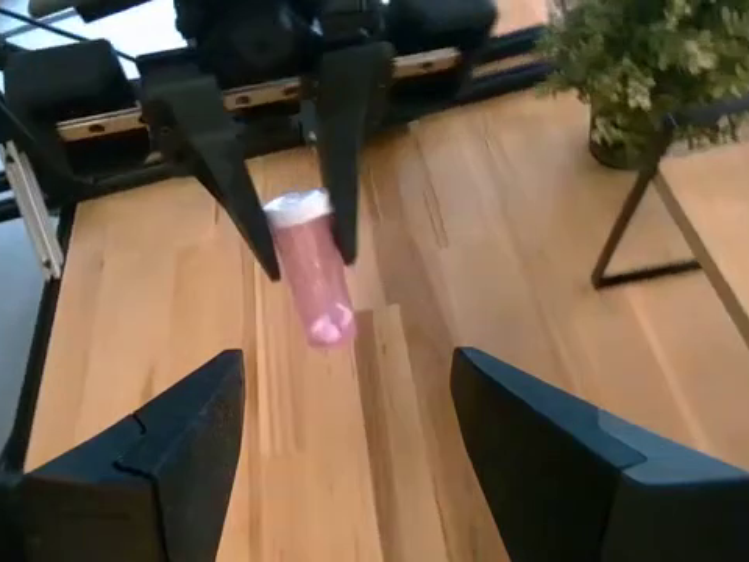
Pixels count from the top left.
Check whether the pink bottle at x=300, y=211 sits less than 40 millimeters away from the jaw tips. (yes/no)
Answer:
No
